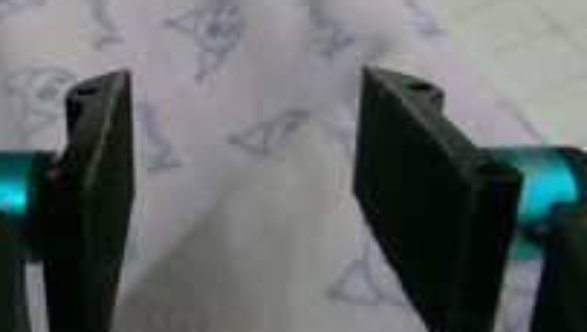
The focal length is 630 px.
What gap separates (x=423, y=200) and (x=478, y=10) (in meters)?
0.158

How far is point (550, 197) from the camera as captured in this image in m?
0.081

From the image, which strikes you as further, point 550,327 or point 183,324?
point 183,324

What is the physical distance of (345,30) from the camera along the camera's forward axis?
0.658ft

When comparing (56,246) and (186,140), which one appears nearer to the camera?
(56,246)

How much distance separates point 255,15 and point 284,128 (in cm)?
4.7

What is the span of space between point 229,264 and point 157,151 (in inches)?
1.77

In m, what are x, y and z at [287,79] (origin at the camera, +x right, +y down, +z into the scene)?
(-0.002, -0.027, 0.196)

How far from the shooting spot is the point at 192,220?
0.569 feet

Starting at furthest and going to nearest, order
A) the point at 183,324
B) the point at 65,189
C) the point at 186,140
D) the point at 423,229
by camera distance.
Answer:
1. the point at 186,140
2. the point at 183,324
3. the point at 423,229
4. the point at 65,189

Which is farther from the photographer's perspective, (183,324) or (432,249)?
(183,324)

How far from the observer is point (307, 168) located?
0.178m

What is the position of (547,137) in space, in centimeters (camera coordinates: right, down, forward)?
(7.3, -0.9, 20.1)

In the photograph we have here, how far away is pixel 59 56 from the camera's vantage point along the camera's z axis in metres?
0.207

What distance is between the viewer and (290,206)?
172 mm

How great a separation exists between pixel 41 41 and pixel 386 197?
159 mm

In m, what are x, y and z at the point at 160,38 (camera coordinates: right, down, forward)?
(-0.046, -0.044, 0.212)

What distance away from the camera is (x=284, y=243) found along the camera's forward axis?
167mm

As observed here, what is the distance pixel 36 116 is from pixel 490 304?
157 millimetres

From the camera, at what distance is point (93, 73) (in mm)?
204

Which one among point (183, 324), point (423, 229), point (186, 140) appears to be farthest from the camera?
point (186, 140)

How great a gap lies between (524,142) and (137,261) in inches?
4.29

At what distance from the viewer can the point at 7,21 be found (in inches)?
8.43
